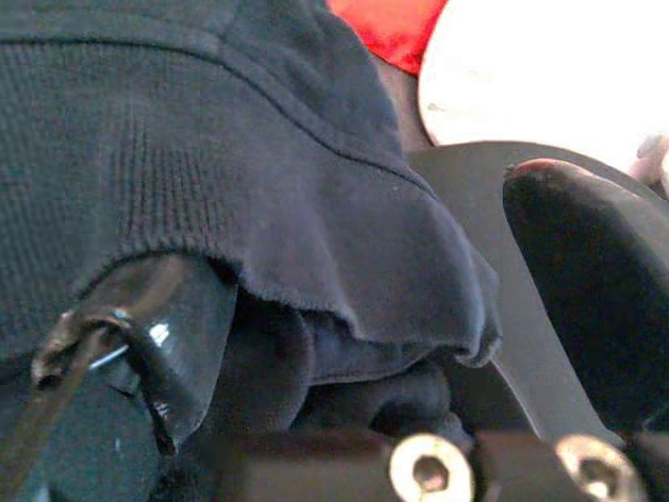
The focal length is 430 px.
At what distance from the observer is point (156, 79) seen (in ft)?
0.24

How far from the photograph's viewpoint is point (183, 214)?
6.1 cm

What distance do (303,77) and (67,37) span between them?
0.05m

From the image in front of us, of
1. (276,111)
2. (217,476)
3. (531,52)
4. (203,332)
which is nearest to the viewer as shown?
(217,476)

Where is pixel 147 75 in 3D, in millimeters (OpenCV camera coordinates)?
(-32, -30, 72)

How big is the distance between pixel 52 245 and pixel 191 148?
0.092 ft

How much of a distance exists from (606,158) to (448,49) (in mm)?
258

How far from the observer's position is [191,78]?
0.247 feet

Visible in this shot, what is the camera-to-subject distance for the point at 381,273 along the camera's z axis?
0.349 feet

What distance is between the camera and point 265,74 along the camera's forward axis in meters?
0.09

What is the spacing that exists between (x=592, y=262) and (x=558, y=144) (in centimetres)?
54.3

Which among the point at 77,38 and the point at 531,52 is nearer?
the point at 77,38

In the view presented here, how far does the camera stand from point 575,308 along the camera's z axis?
7.8 centimetres

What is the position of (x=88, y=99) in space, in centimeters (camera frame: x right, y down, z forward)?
(-4.1, -2.5, 7.1)

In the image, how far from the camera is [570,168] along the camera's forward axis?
3.31 inches

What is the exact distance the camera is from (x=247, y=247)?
6.4 centimetres

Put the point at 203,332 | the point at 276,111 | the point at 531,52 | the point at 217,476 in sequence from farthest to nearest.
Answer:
the point at 531,52 → the point at 276,111 → the point at 203,332 → the point at 217,476

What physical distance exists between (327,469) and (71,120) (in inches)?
2.66

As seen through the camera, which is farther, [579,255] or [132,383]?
[579,255]

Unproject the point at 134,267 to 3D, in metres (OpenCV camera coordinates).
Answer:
(-0.027, 0.002, 0.058)

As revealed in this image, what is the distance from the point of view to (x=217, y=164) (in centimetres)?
6.8

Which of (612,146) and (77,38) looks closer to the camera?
(77,38)

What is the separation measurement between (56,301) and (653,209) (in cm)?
9.5
